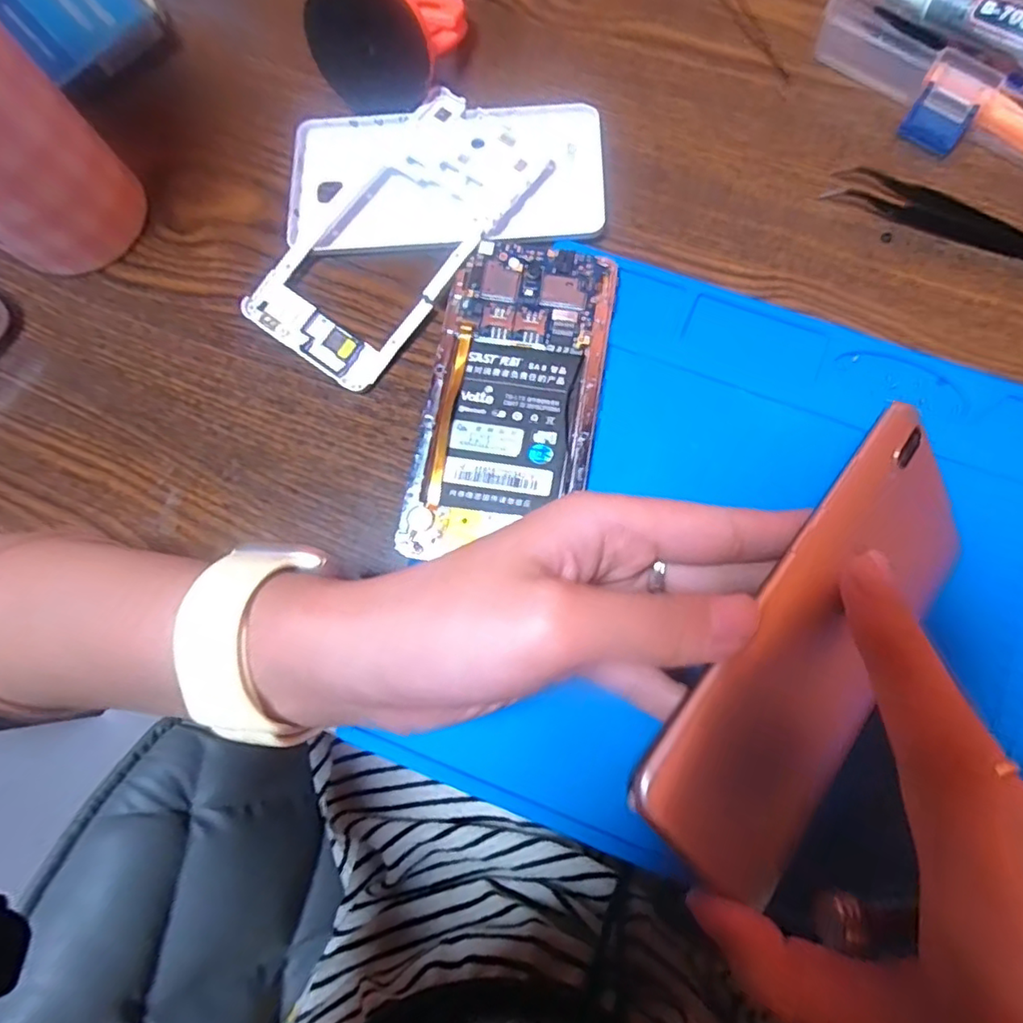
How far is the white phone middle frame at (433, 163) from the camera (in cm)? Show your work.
Edges: (497, 123), (302, 358)
Physical size across the line of sight ≈ 13.8 cm
Size in pixels = √((497 − 302)² + (358 − 123)²) = 305 px
Focal length ≈ 580 px
Depth = focal length × physical size ÷ size in pixels = 580 × 13.8 ÷ 305 = 26.2 cm
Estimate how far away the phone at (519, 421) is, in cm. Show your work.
Edges: (499, 242), (430, 559)
Physical size across the line of sight ≈ 13.6 cm
Size in pixels = √((499 − 430)² + (559 − 242)²) = 324 px
Depth = focal length × physical size ÷ size in pixels = 580 × 13.6 ÷ 324 = 24.3 cm
